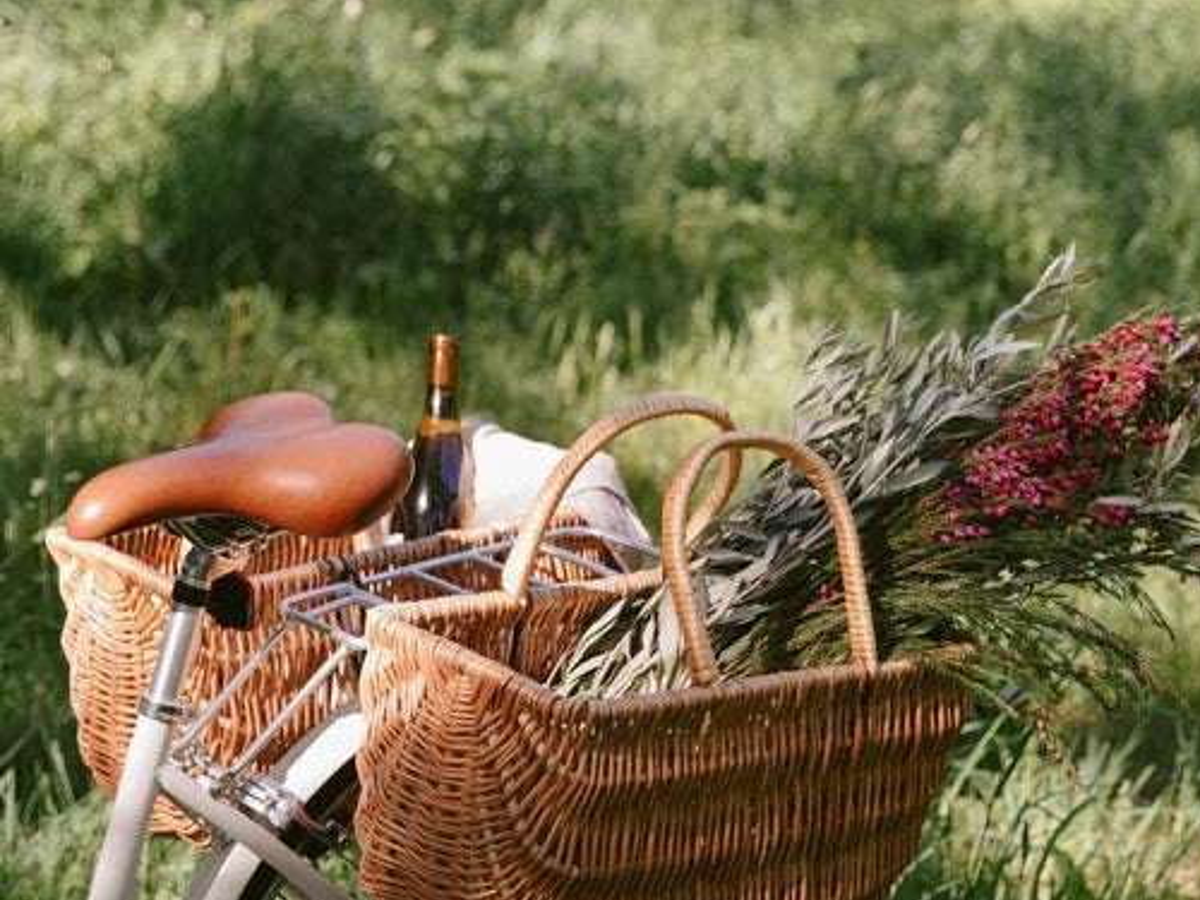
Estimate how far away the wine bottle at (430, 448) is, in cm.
281.1
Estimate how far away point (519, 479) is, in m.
2.754
